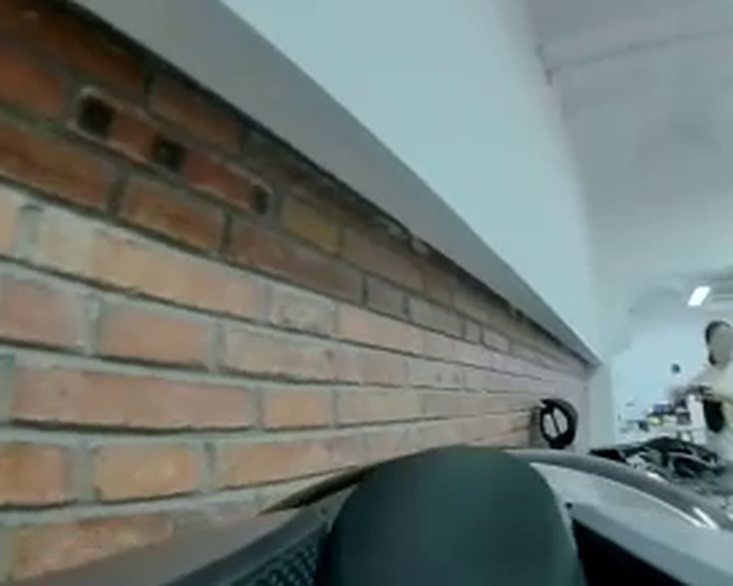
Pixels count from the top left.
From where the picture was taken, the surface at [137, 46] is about 0.349 m away.
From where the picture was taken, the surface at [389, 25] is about 0.473 m away.
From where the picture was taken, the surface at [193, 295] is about 0.389 m away.
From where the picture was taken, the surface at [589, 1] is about 1.498 m away.
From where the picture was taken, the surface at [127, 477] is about 0.307 m away.
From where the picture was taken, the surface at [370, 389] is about 0.592 m away.
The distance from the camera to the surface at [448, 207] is 0.568 m.
